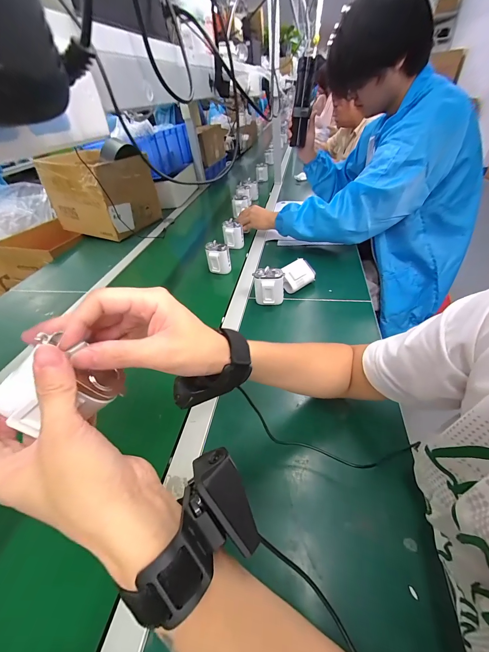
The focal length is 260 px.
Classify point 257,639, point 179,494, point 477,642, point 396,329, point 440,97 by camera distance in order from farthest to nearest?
point 396,329 → point 440,97 → point 179,494 → point 477,642 → point 257,639

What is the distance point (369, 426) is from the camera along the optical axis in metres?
0.40

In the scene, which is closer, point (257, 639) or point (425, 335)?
point (257, 639)

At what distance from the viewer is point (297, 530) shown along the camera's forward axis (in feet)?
1.04

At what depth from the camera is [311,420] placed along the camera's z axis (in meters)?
0.41

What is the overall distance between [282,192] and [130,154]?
2.550ft

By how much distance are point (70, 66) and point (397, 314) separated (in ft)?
3.08

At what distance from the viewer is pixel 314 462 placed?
375mm

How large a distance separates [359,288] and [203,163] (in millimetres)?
1373

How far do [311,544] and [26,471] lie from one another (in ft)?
1.02

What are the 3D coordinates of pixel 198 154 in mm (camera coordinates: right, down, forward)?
(-259, -966, 1477)

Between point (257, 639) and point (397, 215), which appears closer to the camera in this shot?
point (257, 639)

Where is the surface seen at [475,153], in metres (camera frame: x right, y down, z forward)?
(0.581, -0.435, 0.661)

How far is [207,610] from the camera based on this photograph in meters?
0.16

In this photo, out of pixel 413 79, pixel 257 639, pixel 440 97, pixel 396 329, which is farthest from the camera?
pixel 396 329

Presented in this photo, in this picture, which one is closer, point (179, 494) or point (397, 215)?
point (179, 494)

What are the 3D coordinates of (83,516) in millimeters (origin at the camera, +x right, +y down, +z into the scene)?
(-87, 103, 143)

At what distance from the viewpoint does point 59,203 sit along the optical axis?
3.471ft

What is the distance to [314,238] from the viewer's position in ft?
2.52

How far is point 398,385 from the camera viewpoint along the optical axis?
30.6 centimetres

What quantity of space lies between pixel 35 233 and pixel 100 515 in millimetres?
1416

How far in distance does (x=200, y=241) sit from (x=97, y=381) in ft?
3.88

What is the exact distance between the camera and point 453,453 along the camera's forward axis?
23.9 centimetres
